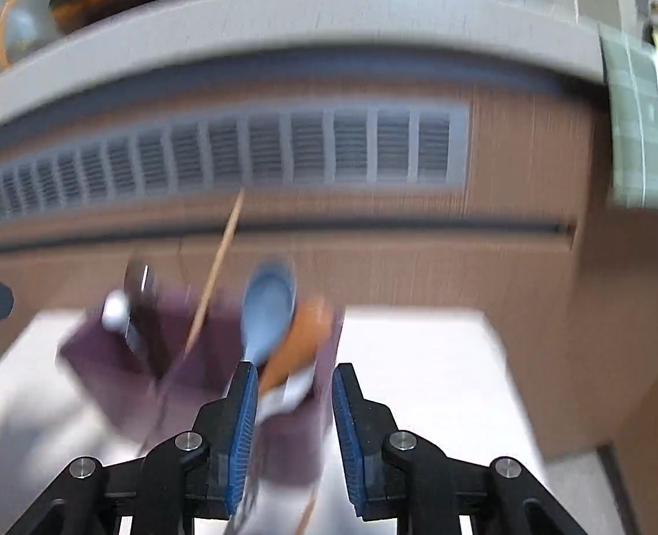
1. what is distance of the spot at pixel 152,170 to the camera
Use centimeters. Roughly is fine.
31 cm
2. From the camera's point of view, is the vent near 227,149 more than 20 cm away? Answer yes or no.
yes
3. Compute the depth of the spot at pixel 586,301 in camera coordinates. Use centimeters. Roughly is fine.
38 cm
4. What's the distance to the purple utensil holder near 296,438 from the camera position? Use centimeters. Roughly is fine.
17 cm
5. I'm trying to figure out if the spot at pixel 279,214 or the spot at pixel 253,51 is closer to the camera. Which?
the spot at pixel 253,51
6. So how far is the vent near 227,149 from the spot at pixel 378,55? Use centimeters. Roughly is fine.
16 cm
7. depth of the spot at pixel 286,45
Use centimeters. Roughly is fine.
24 cm
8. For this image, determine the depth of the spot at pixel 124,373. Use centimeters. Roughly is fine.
24 cm
